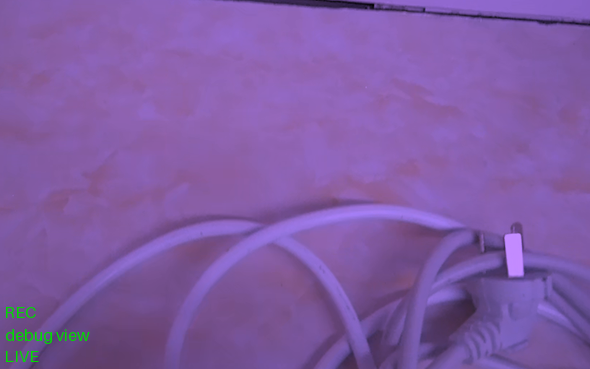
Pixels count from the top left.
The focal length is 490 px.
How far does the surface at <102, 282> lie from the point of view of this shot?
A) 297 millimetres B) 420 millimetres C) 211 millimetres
C) 211 millimetres
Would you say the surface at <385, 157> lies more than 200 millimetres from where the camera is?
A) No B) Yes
B) Yes
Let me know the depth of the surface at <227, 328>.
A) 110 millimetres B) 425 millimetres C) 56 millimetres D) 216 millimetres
D) 216 millimetres
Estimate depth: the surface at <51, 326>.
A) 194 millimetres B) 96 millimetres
A) 194 millimetres
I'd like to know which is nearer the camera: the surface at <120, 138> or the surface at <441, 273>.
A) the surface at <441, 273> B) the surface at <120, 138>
A) the surface at <441, 273>
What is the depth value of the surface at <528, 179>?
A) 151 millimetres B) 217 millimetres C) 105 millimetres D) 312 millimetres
D) 312 millimetres
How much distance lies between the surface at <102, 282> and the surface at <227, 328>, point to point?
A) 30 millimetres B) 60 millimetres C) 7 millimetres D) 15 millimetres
B) 60 millimetres
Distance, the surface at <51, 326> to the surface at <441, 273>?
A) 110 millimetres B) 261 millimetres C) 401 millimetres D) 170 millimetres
D) 170 millimetres
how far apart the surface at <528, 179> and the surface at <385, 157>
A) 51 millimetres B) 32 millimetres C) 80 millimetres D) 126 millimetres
C) 80 millimetres
